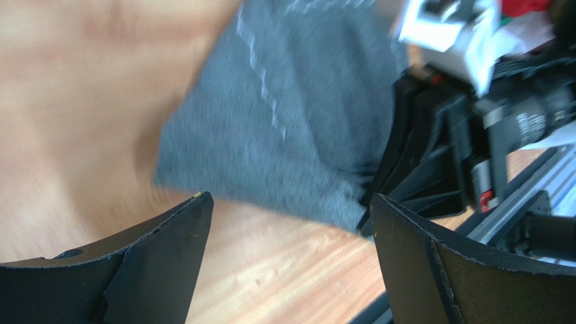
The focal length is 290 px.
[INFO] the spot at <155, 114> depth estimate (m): 0.182
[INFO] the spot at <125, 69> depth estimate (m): 0.174
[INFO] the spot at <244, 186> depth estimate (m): 0.198
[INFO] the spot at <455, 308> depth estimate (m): 0.073
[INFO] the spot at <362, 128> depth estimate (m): 0.272
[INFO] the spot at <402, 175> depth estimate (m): 0.205
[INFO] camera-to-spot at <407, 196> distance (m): 0.216
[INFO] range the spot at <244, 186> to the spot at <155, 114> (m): 0.073
